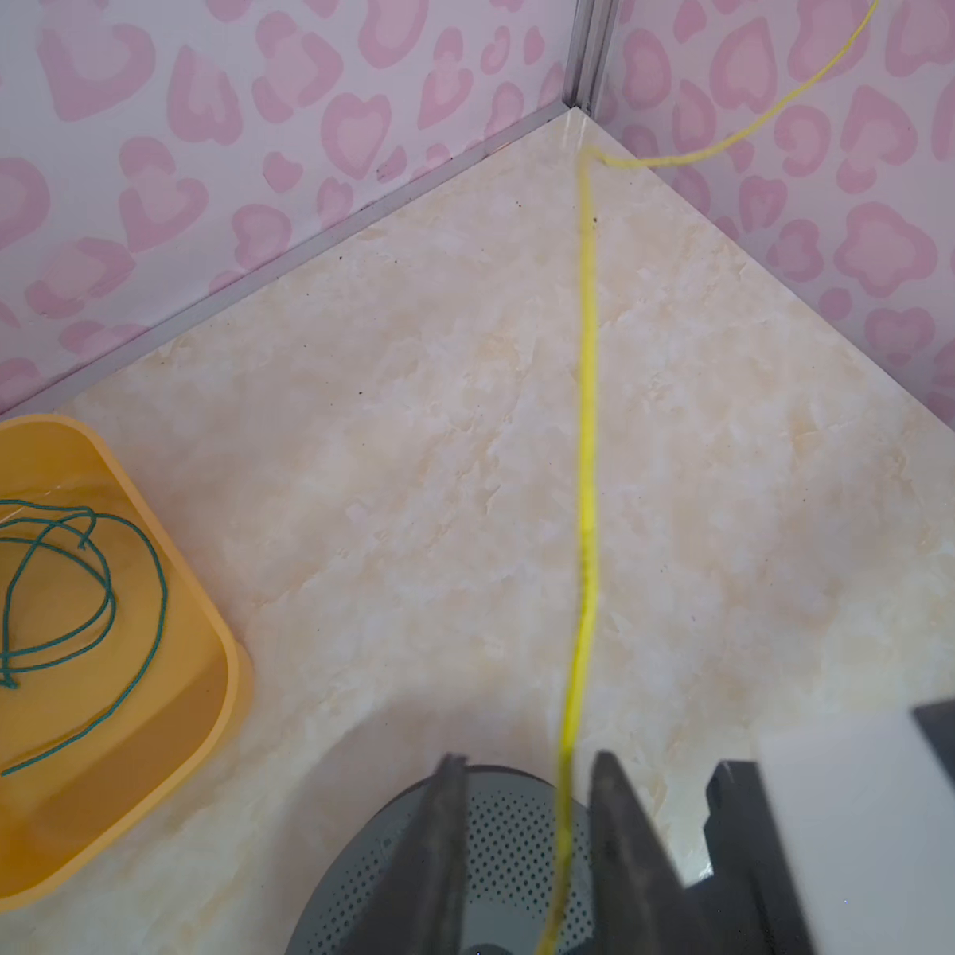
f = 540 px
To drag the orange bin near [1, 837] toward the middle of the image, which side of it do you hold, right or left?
right
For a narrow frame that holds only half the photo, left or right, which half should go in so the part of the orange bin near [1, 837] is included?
left
